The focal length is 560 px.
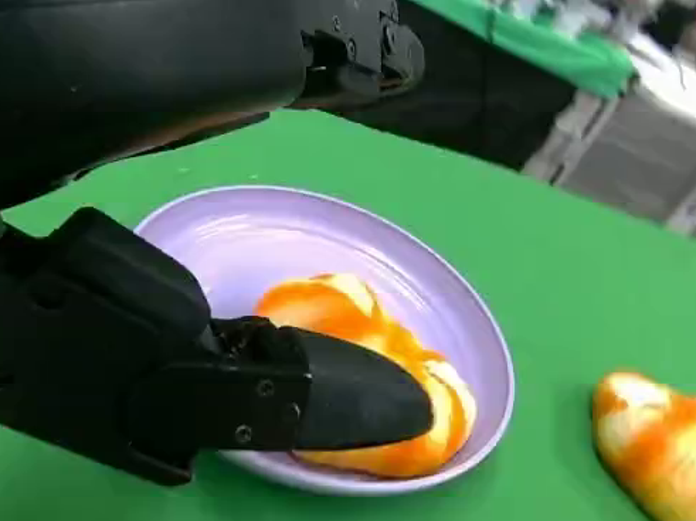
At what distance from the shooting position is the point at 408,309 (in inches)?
13.04

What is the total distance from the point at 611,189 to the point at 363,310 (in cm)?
109.7

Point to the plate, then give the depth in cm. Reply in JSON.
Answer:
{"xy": [240, 241], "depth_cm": 32.0}

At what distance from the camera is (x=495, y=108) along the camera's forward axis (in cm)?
98.9

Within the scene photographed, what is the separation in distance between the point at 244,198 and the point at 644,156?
105.9cm

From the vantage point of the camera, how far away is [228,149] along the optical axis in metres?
0.422

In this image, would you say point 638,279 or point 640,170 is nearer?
point 638,279

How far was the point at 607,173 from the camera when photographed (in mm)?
1164

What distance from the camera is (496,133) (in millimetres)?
1014

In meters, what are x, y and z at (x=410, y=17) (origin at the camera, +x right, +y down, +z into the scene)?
(0.101, -0.400, 0.911)

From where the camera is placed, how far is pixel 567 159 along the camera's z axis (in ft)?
3.442

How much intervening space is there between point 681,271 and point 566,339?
240 millimetres

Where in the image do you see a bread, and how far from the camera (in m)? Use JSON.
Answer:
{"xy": [352, 312], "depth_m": 0.251}

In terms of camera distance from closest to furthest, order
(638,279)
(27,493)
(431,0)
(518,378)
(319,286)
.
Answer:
(27,493) < (319,286) < (518,378) < (638,279) < (431,0)

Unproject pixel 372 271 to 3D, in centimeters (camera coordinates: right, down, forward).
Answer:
(1.4, 0.6, 34.7)

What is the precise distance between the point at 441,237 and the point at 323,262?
0.418 feet

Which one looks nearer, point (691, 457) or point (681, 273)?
point (691, 457)

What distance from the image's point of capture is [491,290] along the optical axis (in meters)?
0.395

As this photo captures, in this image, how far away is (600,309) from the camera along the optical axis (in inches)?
16.88
